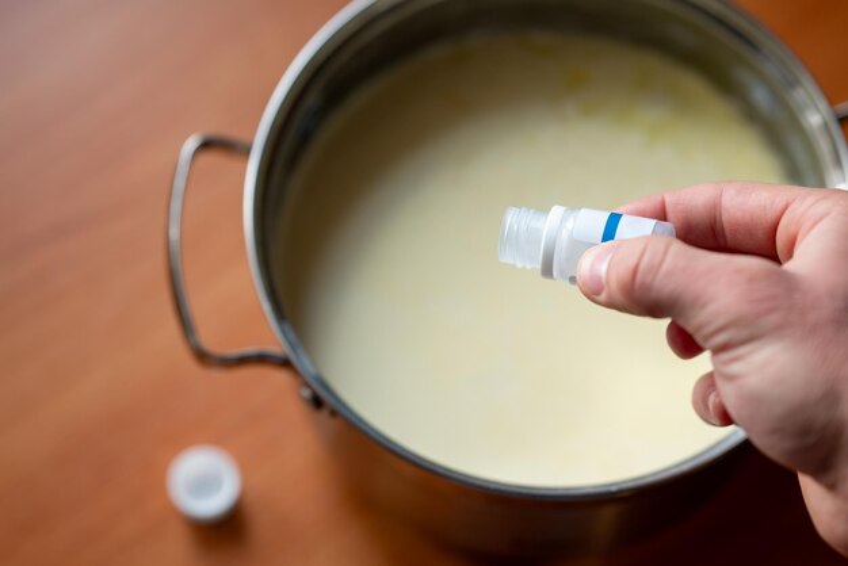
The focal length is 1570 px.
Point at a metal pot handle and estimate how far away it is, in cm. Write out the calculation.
Location: (176, 256)
Endpoints: (184, 142), (220, 364)
Apparent size = sqrt((220 - 184)^2 + (364 - 142)^2) = 225 px
Physical size ≈ 8.1 cm
Distance from the camera = focal length * physical size / apparent size = 1570 * 8.1 / 225 = 56.5 cm
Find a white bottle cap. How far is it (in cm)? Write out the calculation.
Location: (203, 484)
Endpoints: (193, 447), (216, 521)
Apparent size = sqrt((216 - 193)^2 + (521 - 447)^2) = 77 px
Physical size ≈ 3.0 cm
Distance from the camera = focal length * physical size / apparent size = 1570 * 3.0 / 77 = 61.2 cm
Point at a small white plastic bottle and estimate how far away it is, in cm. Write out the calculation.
Location: (566, 237)
Endpoints: (499, 245), (672, 225)
Apparent size = sqrt((672 - 499)^2 + (245 - 225)^2) = 174 px
Physical size ≈ 5.1 cm
Distance from the camera = focal length * physical size / apparent size = 1570 * 5.1 / 174 = 46.0 cm
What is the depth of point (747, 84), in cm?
63.6
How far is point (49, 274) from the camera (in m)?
0.650
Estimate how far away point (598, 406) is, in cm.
58.7
